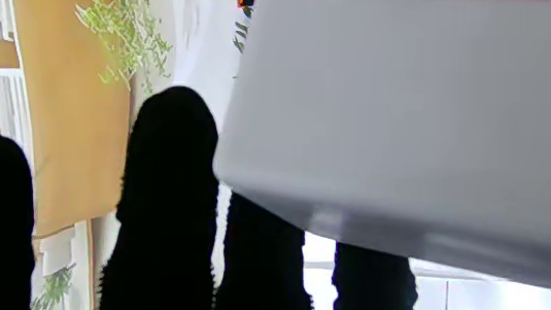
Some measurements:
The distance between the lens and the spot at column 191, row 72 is 29 inches.
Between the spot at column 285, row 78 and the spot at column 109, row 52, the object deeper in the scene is the spot at column 109, row 52.
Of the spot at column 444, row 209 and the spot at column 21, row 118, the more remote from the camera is the spot at column 21, row 118.
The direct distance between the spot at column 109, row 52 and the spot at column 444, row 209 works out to 22 inches.
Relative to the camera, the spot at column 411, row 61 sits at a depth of 3 inches.
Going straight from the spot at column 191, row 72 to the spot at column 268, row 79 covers 27 inches.
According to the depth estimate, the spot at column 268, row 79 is 3 inches from the camera.
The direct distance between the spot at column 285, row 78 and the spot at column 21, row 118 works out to 17 inches.
